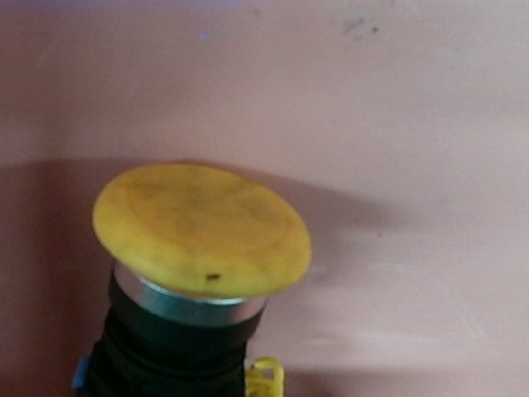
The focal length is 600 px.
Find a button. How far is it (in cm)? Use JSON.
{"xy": [194, 275], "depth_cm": 10.0}
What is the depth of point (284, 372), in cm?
13.9
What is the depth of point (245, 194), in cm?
11.5
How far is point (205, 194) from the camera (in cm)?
11.5
